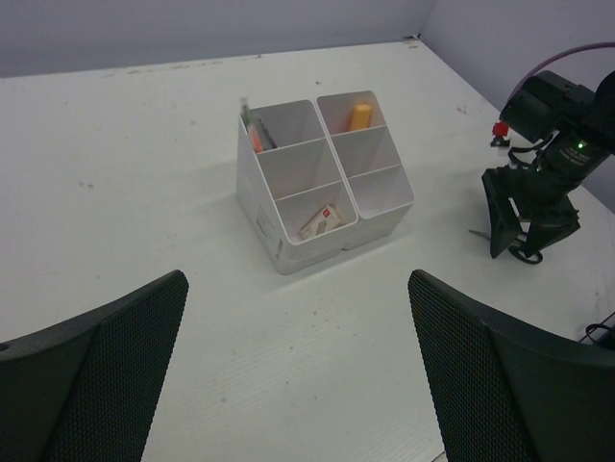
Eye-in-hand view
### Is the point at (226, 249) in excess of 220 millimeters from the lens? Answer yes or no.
Yes.

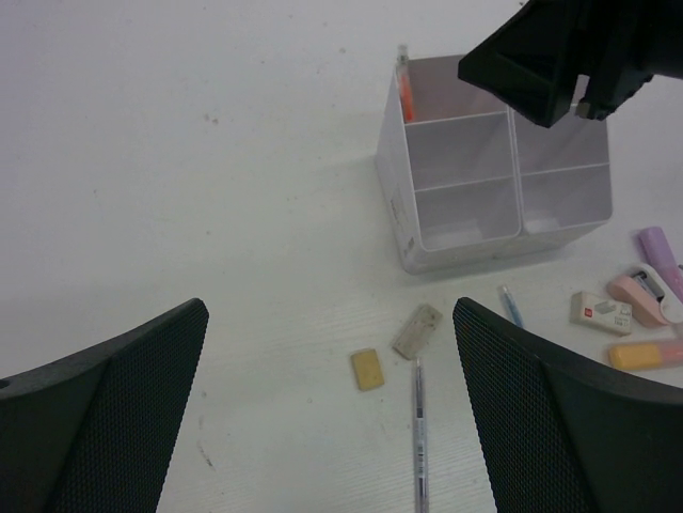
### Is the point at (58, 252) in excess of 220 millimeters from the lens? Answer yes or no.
Yes.

